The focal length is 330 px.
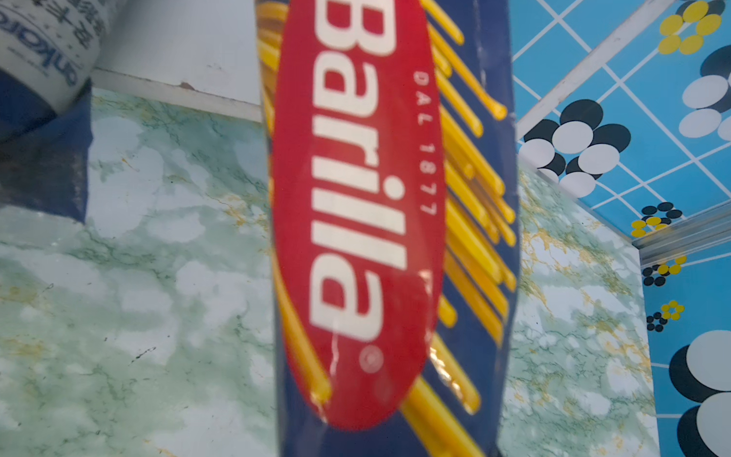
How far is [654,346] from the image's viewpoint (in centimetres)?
48.5

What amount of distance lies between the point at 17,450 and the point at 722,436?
67.0cm

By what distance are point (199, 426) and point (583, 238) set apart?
0.523m

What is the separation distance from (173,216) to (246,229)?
5.7 cm

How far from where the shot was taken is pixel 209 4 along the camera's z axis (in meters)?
0.174

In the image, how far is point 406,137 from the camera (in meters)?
0.063

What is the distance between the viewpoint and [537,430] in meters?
0.328

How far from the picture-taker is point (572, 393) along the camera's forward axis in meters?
0.362

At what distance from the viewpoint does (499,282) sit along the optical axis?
6.5 cm

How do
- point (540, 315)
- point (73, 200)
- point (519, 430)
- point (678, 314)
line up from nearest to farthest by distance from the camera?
point (73, 200) → point (519, 430) → point (540, 315) → point (678, 314)

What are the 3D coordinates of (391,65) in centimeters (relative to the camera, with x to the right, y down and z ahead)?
(0.5, -3.0, 6.4)

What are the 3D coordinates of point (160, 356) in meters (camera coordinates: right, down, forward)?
(-0.145, 0.086, 0.245)

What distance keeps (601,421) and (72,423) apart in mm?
486

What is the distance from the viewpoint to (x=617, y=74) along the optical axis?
40.0 cm

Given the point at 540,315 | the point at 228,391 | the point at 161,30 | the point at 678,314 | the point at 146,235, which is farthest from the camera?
the point at 678,314

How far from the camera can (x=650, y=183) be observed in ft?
1.585

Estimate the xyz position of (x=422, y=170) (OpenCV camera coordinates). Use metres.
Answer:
(0.012, -0.011, 0.063)

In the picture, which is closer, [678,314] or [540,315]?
[540,315]

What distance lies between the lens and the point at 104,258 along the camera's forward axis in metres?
0.258

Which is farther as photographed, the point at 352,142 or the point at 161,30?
the point at 161,30

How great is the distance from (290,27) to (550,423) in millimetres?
416

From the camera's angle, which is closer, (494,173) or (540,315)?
(494,173)

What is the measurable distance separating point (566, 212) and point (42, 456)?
1.954ft
